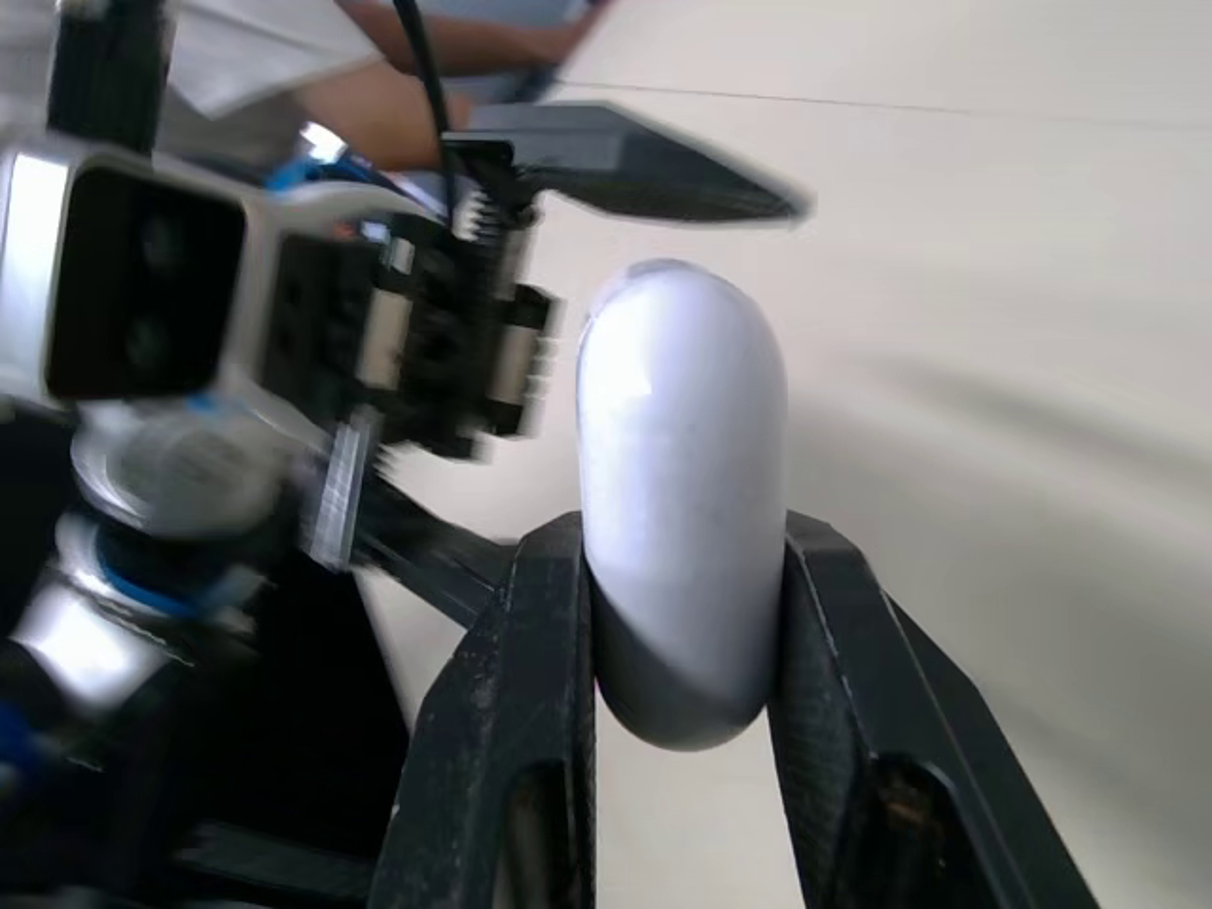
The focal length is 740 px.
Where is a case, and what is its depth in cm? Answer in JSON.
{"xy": [680, 476], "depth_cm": 7.1}
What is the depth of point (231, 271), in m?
0.139
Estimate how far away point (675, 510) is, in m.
0.070
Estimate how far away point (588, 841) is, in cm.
6.3
